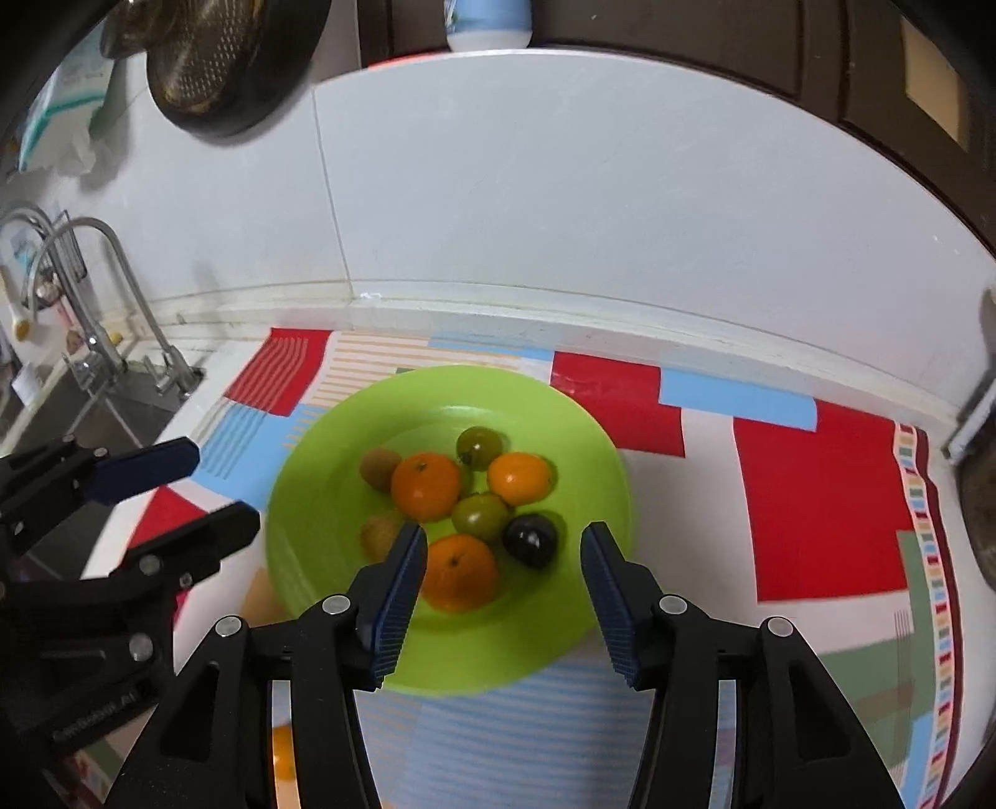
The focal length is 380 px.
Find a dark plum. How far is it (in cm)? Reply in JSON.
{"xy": [531, 540], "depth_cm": 18.3}
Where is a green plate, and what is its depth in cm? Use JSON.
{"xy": [560, 429], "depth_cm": 24.5}
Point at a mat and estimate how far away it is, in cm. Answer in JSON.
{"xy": [822, 496], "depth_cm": 21.4}
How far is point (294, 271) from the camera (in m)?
0.307
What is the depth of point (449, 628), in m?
0.171
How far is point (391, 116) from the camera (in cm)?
19.0
